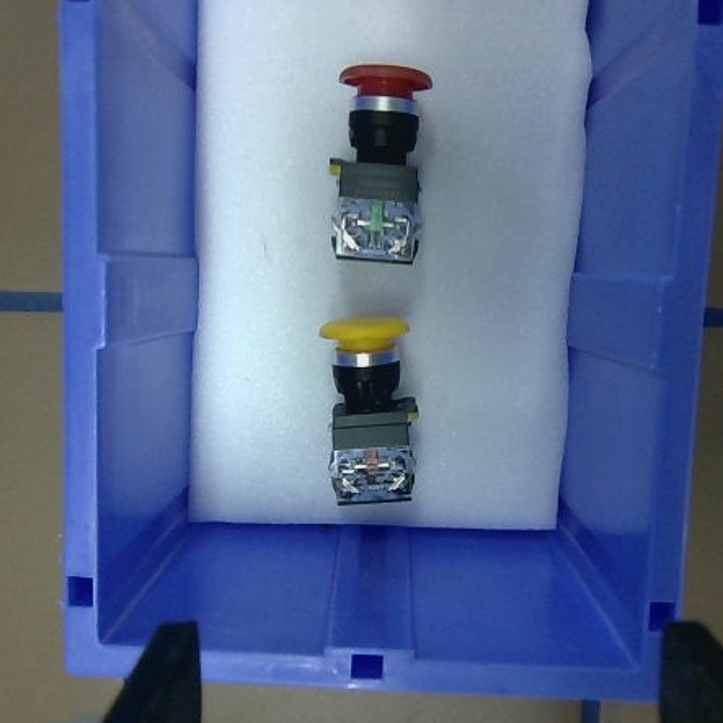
- gripper move toward the yellow cap seen at (364, 333): Left: 1.9 centimeters / up: 5.3 centimeters / forward: 16.1 centimeters
